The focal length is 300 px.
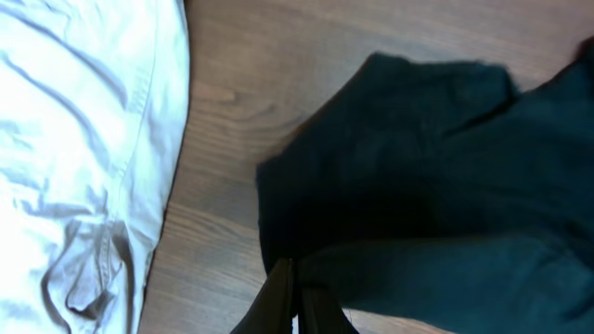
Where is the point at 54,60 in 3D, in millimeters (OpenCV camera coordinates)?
(-202, -89, 247)

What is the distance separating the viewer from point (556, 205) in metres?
0.289

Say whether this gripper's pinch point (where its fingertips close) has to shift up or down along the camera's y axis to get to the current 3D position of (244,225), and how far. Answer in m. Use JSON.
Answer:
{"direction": "down", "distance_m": 0.025}

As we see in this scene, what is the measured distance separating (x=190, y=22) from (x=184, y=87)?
0.209 ft

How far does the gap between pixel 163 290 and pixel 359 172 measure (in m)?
0.237

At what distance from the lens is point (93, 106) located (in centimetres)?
25.8

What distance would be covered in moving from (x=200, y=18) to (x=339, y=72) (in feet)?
0.457

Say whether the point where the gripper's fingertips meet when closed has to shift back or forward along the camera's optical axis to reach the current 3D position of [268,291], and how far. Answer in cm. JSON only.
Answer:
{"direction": "back", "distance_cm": 2.5}

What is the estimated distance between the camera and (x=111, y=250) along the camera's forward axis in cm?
28.0

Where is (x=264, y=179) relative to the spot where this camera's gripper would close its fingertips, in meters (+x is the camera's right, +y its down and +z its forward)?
(-0.032, -0.022, 0.200)

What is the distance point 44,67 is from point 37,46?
1.6 cm

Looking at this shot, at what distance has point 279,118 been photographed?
289 millimetres

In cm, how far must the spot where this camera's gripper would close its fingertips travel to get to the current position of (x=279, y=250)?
21.6

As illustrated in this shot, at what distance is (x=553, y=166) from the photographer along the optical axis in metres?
0.285

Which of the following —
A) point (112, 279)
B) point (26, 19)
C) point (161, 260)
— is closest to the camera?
point (26, 19)

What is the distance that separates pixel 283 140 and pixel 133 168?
14.1cm

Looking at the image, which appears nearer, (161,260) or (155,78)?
(155,78)

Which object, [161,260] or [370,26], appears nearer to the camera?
[370,26]

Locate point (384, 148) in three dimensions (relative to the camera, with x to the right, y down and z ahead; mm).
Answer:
(83, -18, 291)

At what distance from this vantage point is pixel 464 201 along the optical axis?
29.6 cm

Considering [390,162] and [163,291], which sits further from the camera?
[163,291]

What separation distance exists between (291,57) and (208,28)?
83mm

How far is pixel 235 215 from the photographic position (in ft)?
0.990

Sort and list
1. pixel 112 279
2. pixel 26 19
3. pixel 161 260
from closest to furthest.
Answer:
1. pixel 26 19
2. pixel 112 279
3. pixel 161 260

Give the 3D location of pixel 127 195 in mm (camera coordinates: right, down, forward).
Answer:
(-161, 26, 282)

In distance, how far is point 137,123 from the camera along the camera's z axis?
26.8cm

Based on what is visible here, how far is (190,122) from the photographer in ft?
0.959
